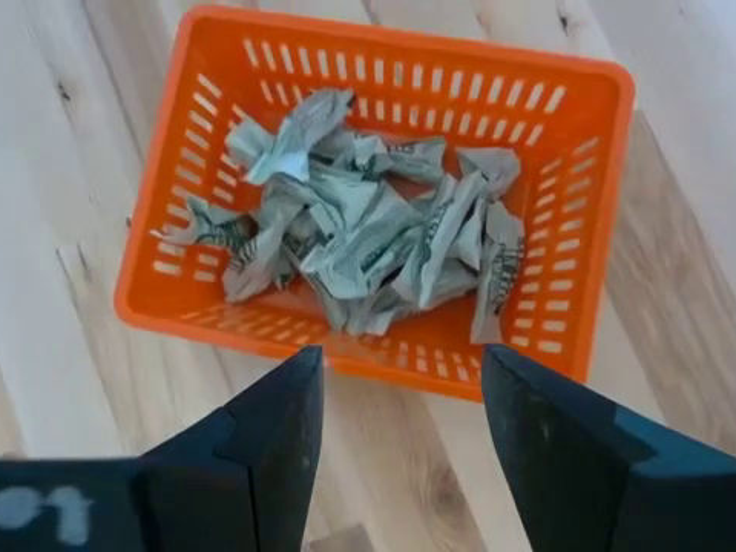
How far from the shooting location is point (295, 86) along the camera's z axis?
0.199m

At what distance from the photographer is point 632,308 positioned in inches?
8.13

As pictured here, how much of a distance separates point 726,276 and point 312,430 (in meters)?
0.198

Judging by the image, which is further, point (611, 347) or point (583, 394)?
point (611, 347)

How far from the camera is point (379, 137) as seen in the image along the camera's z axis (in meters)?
0.216

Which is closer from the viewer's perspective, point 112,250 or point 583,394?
point 583,394

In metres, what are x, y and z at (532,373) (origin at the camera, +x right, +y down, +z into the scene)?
(0.029, 0.017, 0.089)

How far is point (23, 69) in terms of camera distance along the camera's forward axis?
0.779 feet

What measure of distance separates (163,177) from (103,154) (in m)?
0.084

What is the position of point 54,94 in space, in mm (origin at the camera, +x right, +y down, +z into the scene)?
(-150, -87, 235)

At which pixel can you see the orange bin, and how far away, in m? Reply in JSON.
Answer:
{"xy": [566, 331], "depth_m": 0.161}

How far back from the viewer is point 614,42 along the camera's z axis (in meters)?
0.217

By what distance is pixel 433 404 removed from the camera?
209 mm

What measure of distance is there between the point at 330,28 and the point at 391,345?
115 mm

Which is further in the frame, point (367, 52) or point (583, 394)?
point (367, 52)

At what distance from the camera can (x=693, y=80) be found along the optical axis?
0.213 m

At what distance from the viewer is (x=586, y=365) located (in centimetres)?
15.2

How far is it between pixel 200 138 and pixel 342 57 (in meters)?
0.060
